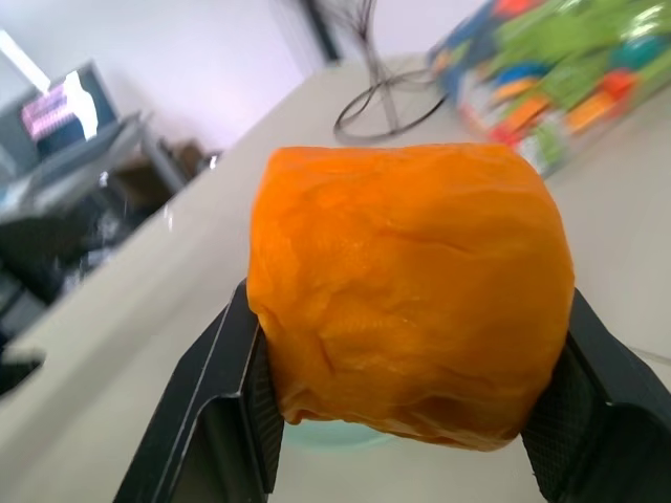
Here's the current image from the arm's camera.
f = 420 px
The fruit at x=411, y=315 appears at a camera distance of 0.058 m.
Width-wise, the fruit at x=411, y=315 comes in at 0.048 m.
